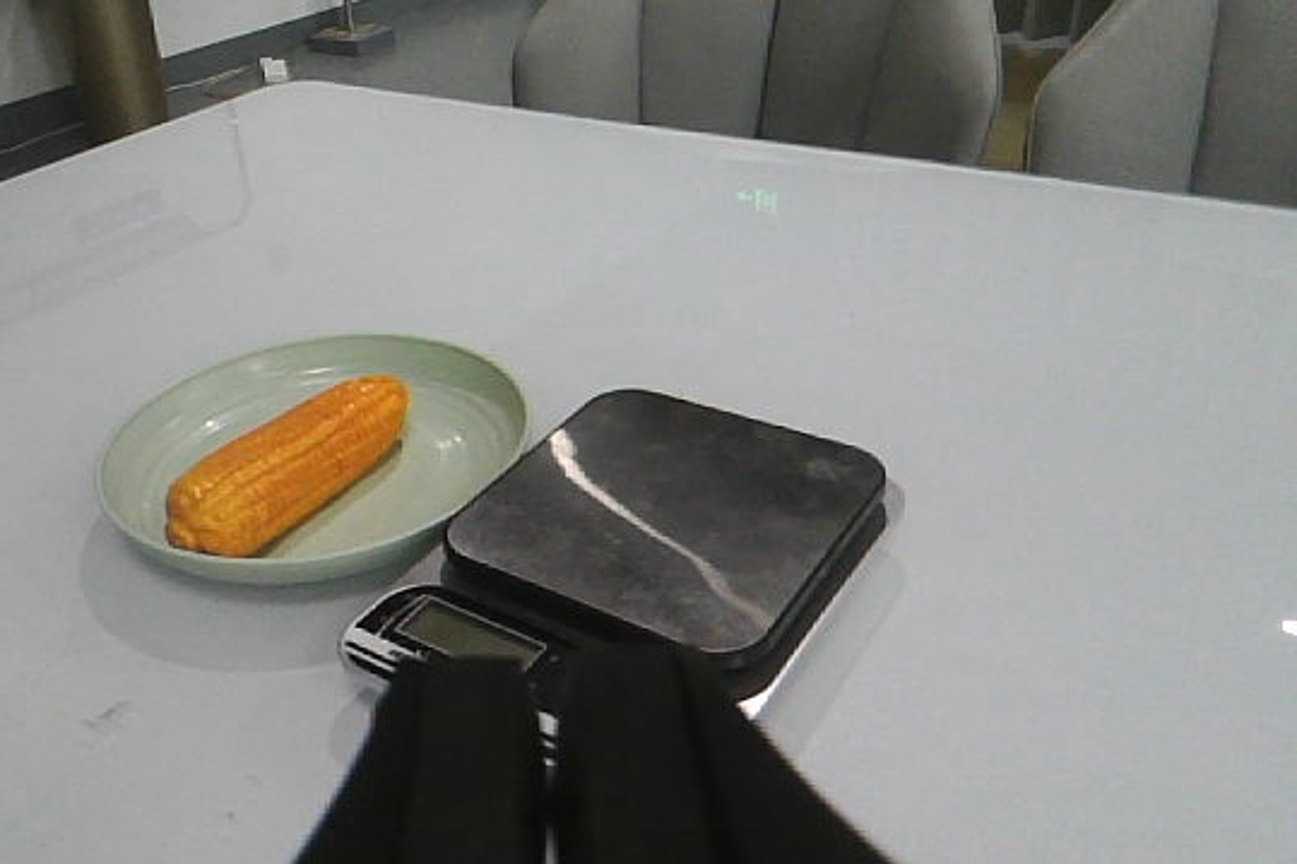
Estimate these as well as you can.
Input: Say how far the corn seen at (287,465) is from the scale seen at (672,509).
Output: About 7 inches
